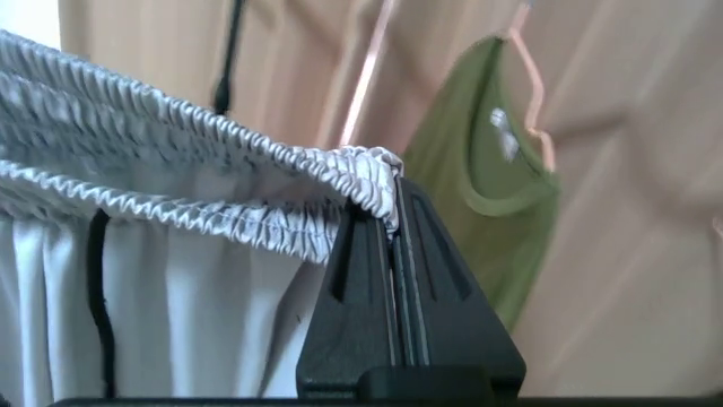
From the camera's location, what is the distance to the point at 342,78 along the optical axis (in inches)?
25.27

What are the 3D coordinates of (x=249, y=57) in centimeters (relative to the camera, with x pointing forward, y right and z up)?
(74.0, -22.4, 29.8)

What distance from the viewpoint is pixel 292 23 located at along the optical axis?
1.944ft

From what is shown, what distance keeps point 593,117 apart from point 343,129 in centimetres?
38.5

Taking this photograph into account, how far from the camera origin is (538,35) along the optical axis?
18.15 inches

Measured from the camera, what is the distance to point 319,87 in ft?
2.090

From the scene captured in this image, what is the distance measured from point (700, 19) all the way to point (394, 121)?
14.99 inches

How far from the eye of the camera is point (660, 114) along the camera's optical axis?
0.432 metres

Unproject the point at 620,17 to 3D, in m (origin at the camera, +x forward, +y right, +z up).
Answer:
(0.422, 0.303, 0.217)

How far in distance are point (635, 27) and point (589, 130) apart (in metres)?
0.122

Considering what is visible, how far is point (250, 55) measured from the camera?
739 millimetres

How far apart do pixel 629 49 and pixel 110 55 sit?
104.9cm

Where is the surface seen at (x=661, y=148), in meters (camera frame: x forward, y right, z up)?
(0.440, 0.365, 0.067)

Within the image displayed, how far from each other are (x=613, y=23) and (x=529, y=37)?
0.299 ft

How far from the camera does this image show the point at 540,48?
0.466 meters

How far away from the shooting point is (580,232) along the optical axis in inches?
20.34

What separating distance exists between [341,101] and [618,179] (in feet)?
1.436

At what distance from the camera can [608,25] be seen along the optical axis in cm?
42.9
